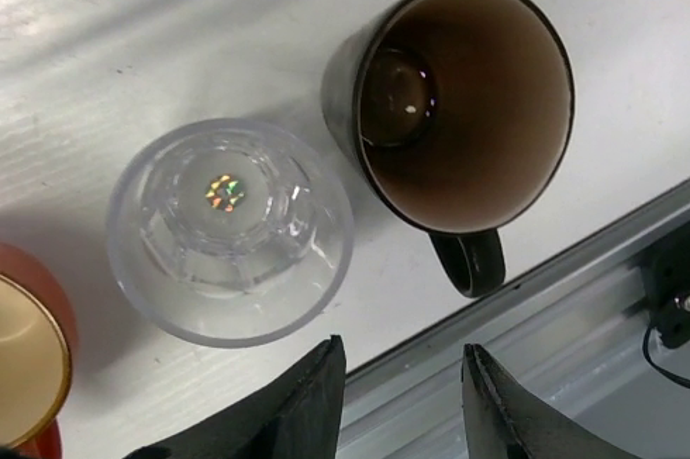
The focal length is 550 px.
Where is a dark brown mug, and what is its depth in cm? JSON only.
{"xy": [448, 96], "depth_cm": 21.3}
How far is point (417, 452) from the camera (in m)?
0.288
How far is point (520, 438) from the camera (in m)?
0.082
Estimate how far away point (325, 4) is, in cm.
20.1
